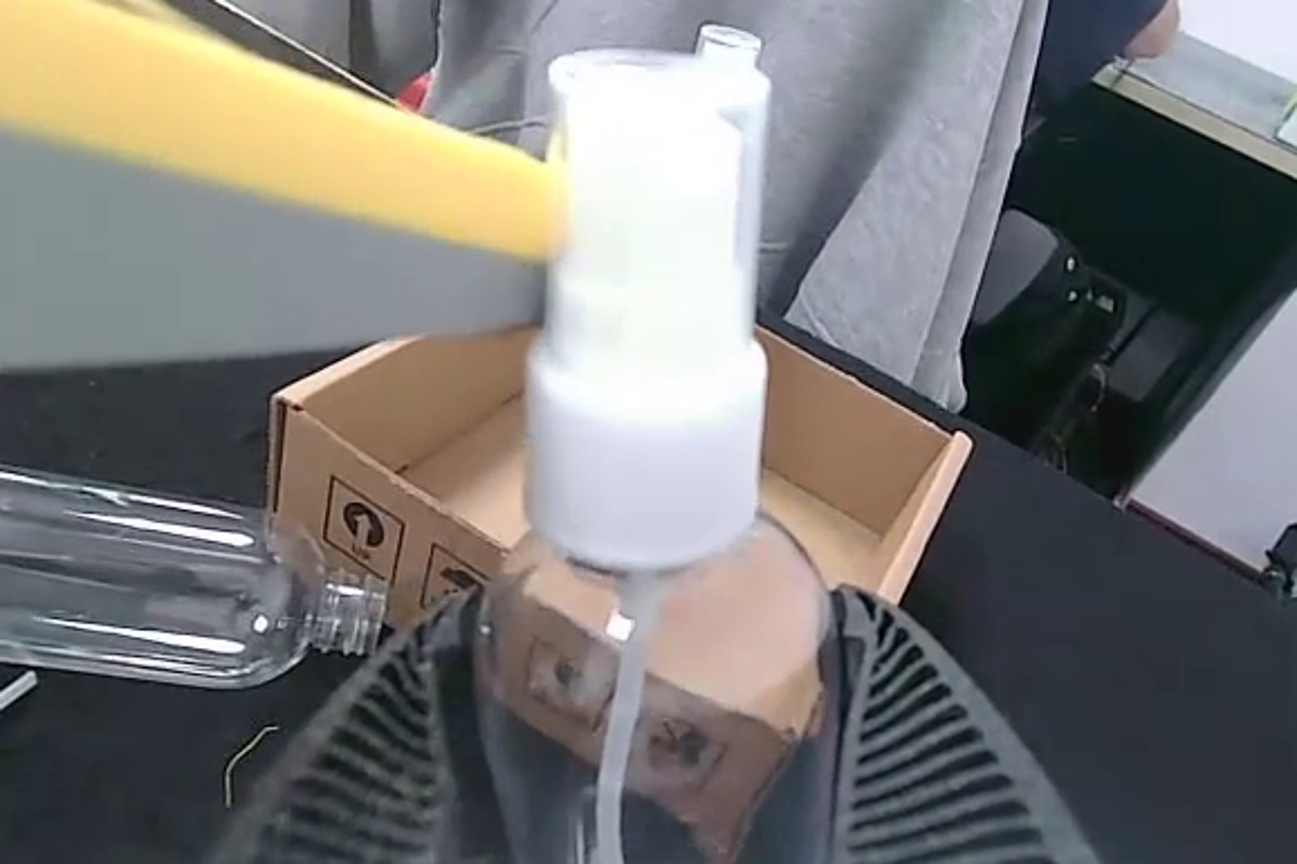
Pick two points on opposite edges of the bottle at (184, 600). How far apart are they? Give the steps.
Physical span: about 4.2 cm
Edges: (175, 683), (197, 500)
Apparent span = sqrt((197 - 175)^2 + (683 - 500)^2) = 184 px
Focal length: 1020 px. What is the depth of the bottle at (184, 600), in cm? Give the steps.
Distance = focal length * physical span / apparent span = 1020 * 4.2 / 184 = 23.3 cm
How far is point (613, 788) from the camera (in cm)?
10.0
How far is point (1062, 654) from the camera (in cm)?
34.9
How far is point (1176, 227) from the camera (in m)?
1.380
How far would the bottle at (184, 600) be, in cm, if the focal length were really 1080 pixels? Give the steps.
Distance = focal length * physical span / apparent span = 1080 * 4.2 / 184 = 24.7 cm
